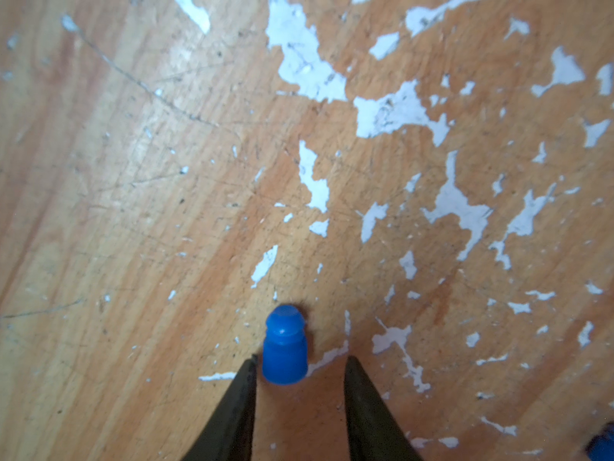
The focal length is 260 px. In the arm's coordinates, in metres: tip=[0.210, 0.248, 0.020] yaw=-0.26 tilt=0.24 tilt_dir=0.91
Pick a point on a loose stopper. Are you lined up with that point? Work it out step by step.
Loose stopper: pixel (284, 351)
Spot straight below the gripper: (303, 372)
Gap right in the picture ≈ -0.007 m
Gap up in the picture ≈ 0.012 m
Picture right, in the arm's axes = (cos(yaw), sin(yaw)) = (cos(-0.26), sin(-0.26)) = (0.966, -0.257)
Picture up, in the arm's axes = (-sin(yaw), cos(yaw)) = (0.257, 0.966)
Move = gap right · picture right + gap up · picture up = -0.007 · (0.966, -0.257) + 0.012 · (0.257, 0.966) = (-0.004, 0.013) m
New position = tip + move = (0.210, 0.248) + (-0.004, 0.013) = (0.206, 0.261) m
Length of the move = √((-0.004)² + 0.013²) = 0.014 m
Lined up (within 0.02 m)? 0.014 < 0.02, so yes
